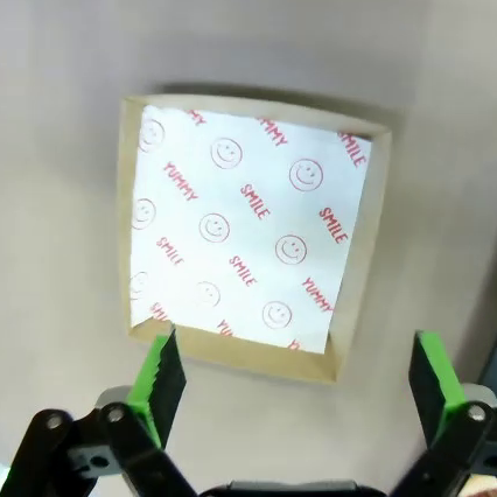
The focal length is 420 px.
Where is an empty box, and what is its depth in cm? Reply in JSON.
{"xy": [242, 355], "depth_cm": 24.4}
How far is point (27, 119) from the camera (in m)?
0.23
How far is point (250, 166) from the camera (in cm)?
22.0
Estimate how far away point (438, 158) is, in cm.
20.9
